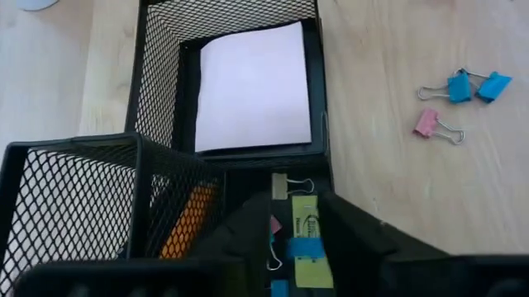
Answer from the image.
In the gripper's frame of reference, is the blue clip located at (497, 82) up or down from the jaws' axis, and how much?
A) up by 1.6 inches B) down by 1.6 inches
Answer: A) up by 1.6 inches
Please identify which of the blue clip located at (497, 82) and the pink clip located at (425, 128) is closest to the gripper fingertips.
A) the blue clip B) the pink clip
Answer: B) the pink clip
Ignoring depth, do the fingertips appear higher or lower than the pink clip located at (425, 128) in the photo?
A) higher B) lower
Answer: B) lower
